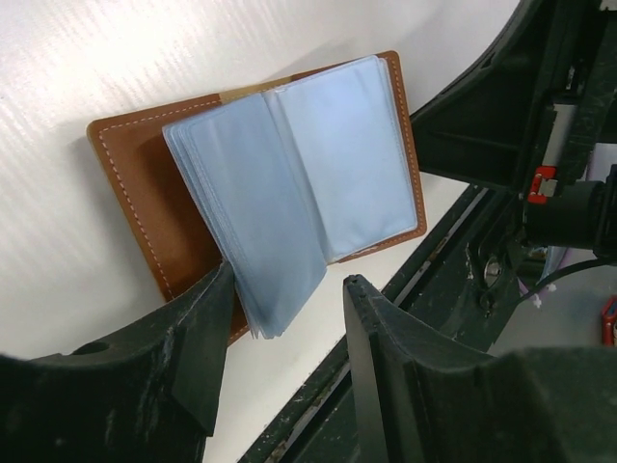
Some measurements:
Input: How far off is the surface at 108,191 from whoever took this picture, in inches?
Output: I'd estimate 5.7 in.
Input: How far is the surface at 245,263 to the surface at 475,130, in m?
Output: It comes to 0.138 m.
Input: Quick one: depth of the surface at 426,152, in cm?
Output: Roughly 21.5 cm.
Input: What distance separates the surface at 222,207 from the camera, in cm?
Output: About 14.3 cm.
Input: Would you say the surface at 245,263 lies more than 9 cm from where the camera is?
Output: yes
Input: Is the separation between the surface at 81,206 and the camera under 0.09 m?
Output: no
